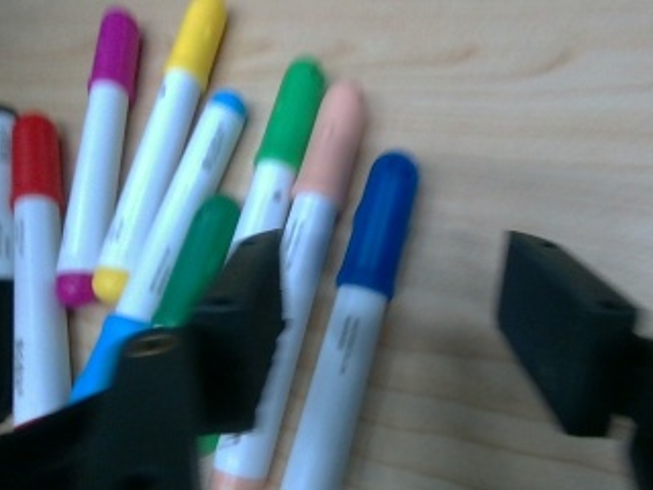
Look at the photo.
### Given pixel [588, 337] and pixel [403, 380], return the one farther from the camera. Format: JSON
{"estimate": "pixel [403, 380]"}

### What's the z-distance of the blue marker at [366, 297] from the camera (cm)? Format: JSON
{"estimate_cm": 12.4}

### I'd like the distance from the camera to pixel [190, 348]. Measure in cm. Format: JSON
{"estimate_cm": 6.7}

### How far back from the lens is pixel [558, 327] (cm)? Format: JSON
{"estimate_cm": 7.3}

